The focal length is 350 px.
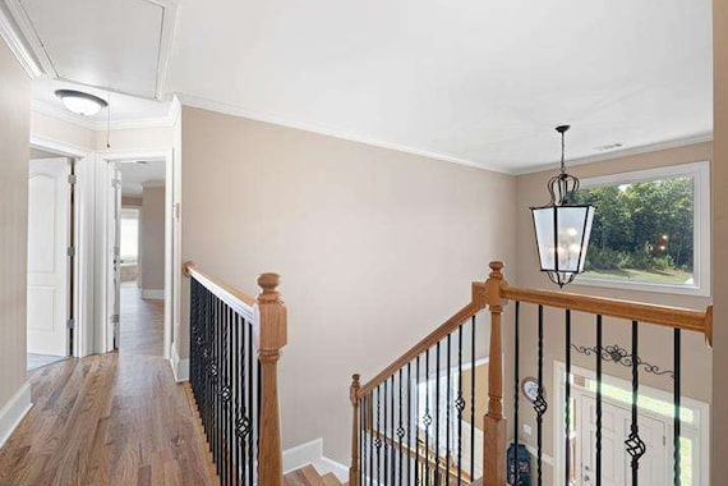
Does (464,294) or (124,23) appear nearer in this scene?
(124,23)

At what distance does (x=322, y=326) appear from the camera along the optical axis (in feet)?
11.4

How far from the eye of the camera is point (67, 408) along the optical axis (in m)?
2.33

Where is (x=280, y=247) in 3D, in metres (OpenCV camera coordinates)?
(-0.76, 0.04, 3.21)

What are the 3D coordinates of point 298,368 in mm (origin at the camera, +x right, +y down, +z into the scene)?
(-607, 1164, 3297)

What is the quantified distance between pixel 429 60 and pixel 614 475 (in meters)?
5.25

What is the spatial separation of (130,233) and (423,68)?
9920 mm

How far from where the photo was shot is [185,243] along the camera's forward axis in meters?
2.73

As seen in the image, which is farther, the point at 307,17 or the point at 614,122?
the point at 614,122

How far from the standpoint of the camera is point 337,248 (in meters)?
3.60

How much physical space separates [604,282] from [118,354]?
5.53m

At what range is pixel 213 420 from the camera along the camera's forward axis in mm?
1847

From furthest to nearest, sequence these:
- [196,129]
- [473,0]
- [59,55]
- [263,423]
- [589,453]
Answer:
[589,453] > [196,129] > [59,55] > [473,0] > [263,423]

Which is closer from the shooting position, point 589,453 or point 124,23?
point 124,23

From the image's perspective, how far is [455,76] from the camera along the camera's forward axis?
2.39 m

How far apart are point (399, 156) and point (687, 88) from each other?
250cm

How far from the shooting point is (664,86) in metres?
2.50

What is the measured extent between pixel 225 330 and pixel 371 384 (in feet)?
4.30

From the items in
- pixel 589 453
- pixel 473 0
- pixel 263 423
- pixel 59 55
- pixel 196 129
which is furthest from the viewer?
pixel 589 453

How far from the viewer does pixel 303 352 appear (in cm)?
333

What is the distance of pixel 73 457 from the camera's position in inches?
71.7

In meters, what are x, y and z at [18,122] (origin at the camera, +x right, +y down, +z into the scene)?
(-2.02, -0.71, 2.08)

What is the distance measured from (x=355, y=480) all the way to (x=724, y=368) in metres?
2.62
